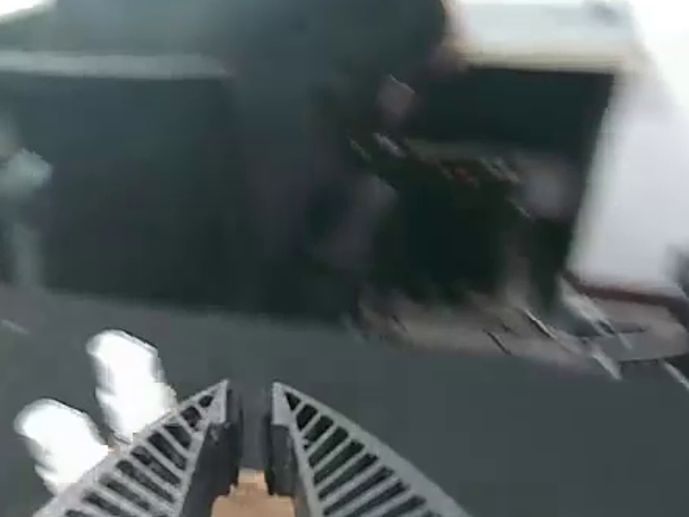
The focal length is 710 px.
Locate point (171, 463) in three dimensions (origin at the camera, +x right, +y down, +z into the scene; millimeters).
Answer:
(-26, 31, 105)

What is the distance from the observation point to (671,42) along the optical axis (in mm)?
1428

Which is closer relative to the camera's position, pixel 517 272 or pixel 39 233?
pixel 39 233

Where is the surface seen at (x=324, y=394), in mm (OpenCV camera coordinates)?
(-13, 87, 451)

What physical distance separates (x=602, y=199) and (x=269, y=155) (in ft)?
3.49

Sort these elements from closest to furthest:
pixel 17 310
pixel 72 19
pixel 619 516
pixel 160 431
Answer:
pixel 160 431 < pixel 619 516 < pixel 17 310 < pixel 72 19

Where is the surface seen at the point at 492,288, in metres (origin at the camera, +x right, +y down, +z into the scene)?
(0.337, 0.068, 1.643)

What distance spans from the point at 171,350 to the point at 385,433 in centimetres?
16.3

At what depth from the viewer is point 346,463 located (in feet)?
0.36

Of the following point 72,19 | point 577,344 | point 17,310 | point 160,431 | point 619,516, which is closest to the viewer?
point 160,431

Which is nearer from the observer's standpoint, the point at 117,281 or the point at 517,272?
the point at 117,281

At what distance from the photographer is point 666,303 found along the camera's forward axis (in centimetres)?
161.6

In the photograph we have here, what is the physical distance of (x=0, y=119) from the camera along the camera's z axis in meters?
0.69

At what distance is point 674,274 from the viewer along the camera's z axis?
5.327 feet

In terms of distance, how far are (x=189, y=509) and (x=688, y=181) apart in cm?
160.2

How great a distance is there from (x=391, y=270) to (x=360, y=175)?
0.65 metres

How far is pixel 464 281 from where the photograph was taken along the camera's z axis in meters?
1.64

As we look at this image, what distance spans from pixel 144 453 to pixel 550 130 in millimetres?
1441

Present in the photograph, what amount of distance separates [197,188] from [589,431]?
0.45m

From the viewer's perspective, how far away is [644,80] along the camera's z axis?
1.48 metres

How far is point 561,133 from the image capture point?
145.4cm

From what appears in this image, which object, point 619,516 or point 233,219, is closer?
point 619,516

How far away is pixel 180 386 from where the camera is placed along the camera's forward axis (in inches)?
18.02
